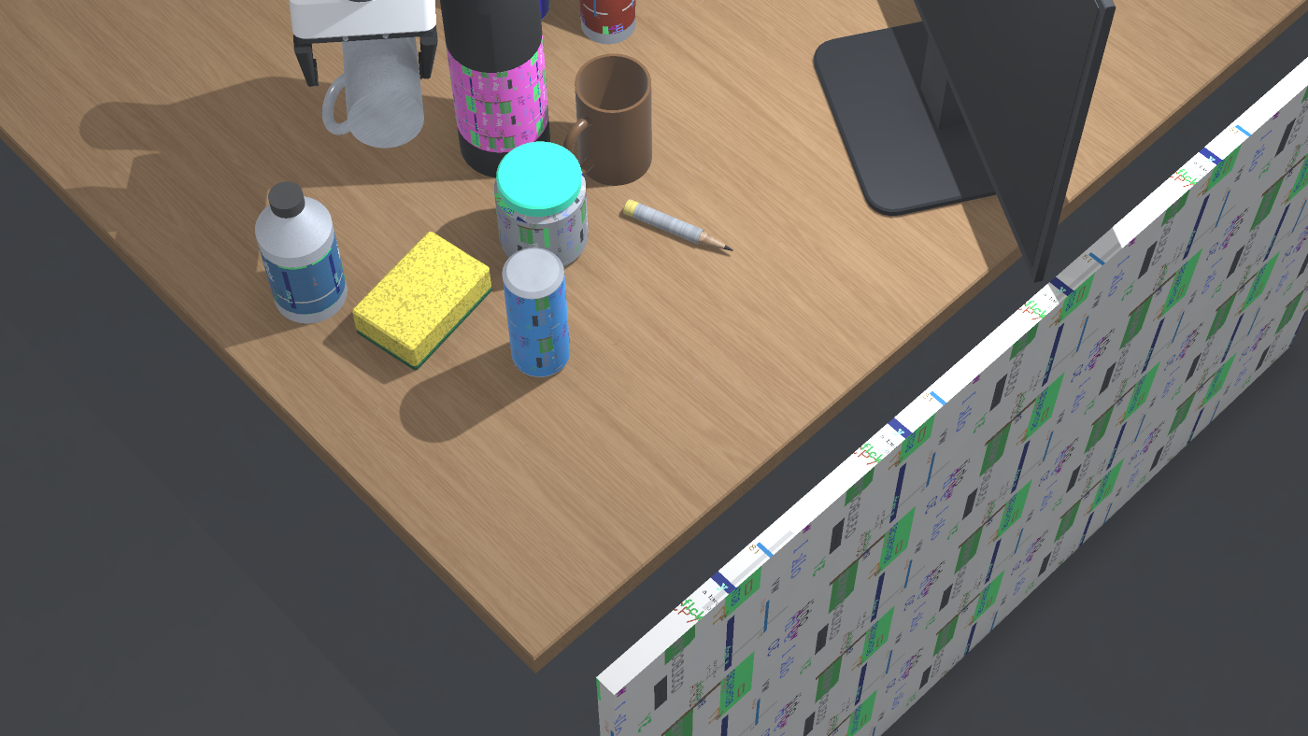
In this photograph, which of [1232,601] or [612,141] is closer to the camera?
[612,141]

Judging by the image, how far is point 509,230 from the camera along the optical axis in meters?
1.896

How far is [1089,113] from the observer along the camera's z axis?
203.5 cm

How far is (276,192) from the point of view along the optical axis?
180.2 centimetres

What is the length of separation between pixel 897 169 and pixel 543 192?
355 millimetres

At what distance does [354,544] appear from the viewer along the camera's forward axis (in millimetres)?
2464

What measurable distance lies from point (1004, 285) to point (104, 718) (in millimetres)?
1217

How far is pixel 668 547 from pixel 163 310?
42.74 inches

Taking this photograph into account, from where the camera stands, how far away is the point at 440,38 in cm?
209.1

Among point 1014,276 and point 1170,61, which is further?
point 1014,276

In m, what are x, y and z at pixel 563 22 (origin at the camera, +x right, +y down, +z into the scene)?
(-0.091, -0.348, 2.101)

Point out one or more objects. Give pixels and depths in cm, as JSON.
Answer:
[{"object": "sponge", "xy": [422, 300], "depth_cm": 187.8}, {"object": "bottle", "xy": [301, 255], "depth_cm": 182.2}]

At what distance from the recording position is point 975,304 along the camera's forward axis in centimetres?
264.0

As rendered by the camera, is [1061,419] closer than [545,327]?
No

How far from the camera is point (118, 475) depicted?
251.5 cm

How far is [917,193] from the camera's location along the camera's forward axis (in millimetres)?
1972

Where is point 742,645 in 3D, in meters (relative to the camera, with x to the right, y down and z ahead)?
(0.073, 0.230, 1.727)

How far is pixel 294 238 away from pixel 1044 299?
64.7cm
